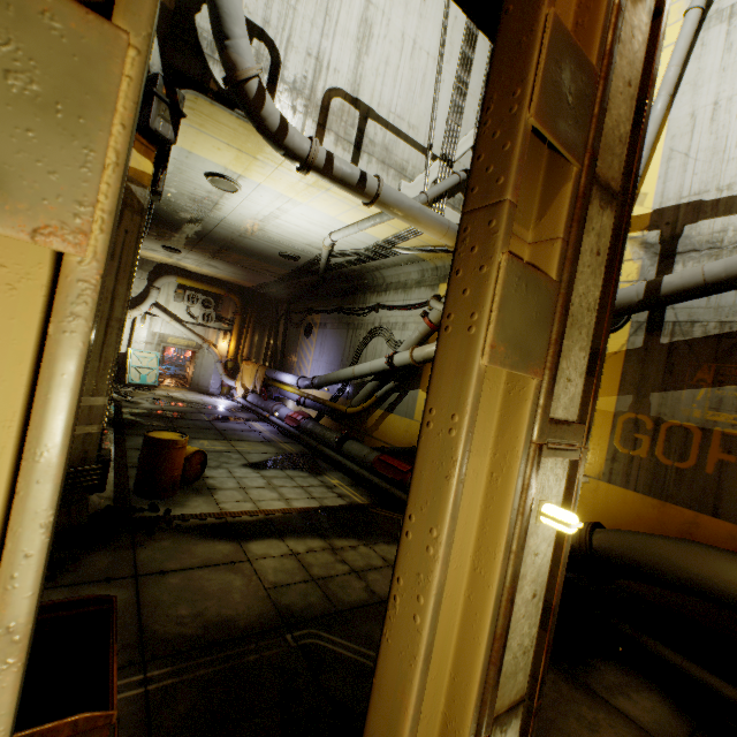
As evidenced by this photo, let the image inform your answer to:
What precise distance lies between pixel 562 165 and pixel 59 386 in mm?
2175

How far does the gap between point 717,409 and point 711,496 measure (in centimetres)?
143

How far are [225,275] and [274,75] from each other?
53.7 ft

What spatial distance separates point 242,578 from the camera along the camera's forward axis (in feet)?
17.1

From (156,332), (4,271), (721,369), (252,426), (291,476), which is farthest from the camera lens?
(156,332)

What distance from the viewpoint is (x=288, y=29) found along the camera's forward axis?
6.59 m

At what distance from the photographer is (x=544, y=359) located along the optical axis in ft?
5.75

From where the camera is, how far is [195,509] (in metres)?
7.04

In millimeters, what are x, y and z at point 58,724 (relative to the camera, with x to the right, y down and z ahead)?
(-1374, 1578, 1632)

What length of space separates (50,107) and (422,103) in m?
9.68

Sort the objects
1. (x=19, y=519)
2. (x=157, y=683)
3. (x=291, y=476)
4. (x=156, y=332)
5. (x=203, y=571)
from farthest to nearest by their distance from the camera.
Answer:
(x=156, y=332) > (x=291, y=476) > (x=203, y=571) > (x=157, y=683) > (x=19, y=519)

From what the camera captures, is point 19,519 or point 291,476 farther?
point 291,476

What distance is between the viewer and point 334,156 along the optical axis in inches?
265

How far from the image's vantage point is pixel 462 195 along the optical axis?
30.9 ft

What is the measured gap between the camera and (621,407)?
23.7 ft

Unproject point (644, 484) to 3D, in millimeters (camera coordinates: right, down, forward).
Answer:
(5046, 2117, 6742)

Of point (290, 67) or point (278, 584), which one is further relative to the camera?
point (290, 67)

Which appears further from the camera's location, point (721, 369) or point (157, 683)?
point (721, 369)

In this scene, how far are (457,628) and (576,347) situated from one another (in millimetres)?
1628

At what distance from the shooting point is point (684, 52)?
22.7ft

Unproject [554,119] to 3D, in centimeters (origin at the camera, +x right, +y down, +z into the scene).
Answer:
(81, -109, 161)

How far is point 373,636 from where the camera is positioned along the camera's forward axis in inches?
180

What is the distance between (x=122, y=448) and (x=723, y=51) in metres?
15.6
